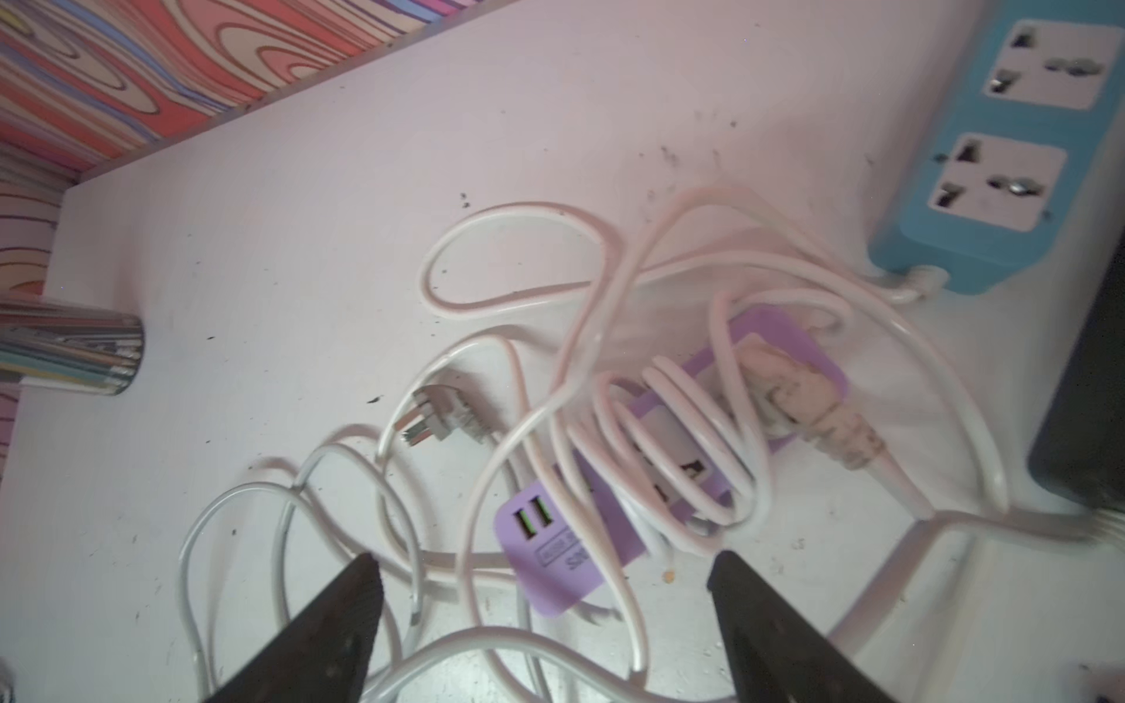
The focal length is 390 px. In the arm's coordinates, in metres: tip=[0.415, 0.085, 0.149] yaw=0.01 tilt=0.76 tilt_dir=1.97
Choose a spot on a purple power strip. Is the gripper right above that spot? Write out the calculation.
Purple power strip: pixel (551, 550)
Spot straight below the gripper: (606, 524)
Error right in the image: about -0.026 m
Error up in the image: about -0.013 m
Image right, in the arm's axes = (cos(yaw), sin(yaw)) = (cos(0.01), sin(0.01)) = (1.000, 0.010)
Image up, in the arm's axes = (-sin(yaw), cos(yaw)) = (-0.010, 1.000)
Move = error right * image right + error up * image up = -0.026 * (1.000, 0.010) + (-0.013) * (-0.010, 1.000) = (-0.026, -0.013) m
Target = tip + move = (0.415, 0.085) + (-0.026, -0.013) = (0.389, 0.072) m
Distance to move = sqrt((-0.026)^2 + (-0.013)^2) = 0.029 m
Lined up (within 0.02 m)? 0.029 >= 0.02, so no
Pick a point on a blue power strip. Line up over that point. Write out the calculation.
Blue power strip: pixel (997, 152)
Spot straight below the gripper: (606, 524)
Error right in the image: about 0.165 m
Error up in the image: about 0.143 m
Image right, in the arm's axes = (cos(yaw), sin(yaw)) = (cos(0.01), sin(0.01)) = (1.000, 0.010)
Image up, in the arm's axes = (-sin(yaw), cos(yaw)) = (-0.010, 1.000)
Move = error right * image right + error up * image up = 0.165 * (1.000, 0.010) + 0.143 * (-0.010, 1.000) = (0.164, 0.145) m
Target = tip + move = (0.415, 0.085) + (0.164, 0.145) = (0.579, 0.230) m
Distance to move = sqrt(0.164^2 + 0.145^2) = 0.219 m
Lined up before moving (within 0.02 m)? 0.219 >= 0.02, so no
